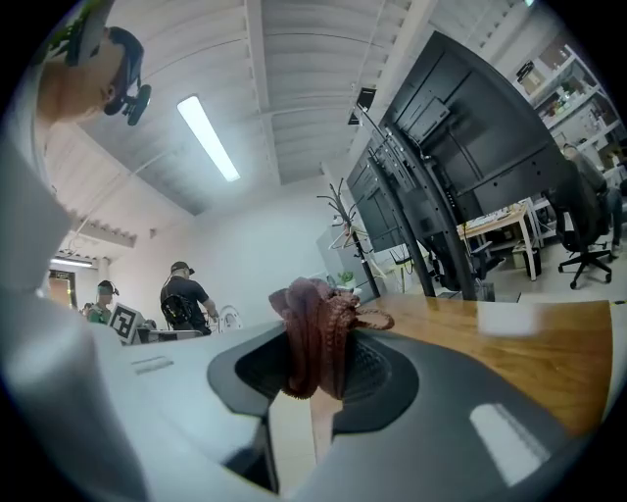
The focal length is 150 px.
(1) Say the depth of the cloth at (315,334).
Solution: 3.4 in.
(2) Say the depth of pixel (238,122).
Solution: 51.1 in.
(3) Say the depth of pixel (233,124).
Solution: 50.9 in.
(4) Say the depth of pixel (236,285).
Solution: 84.0 in.
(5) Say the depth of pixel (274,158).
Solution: 75.6 in.
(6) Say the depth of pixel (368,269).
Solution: 47.2 in.
